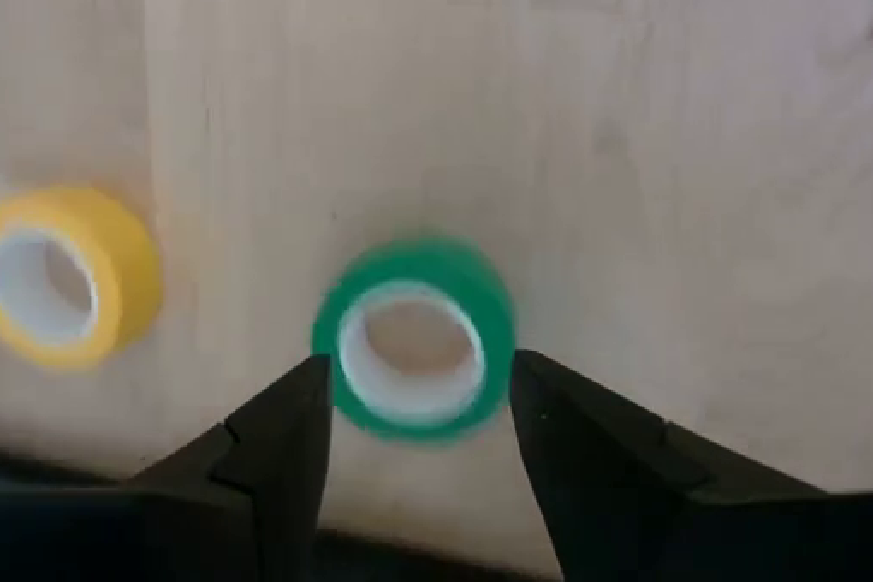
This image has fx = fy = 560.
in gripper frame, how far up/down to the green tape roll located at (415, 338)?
0.028 m down
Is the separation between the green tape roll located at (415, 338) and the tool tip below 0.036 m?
no
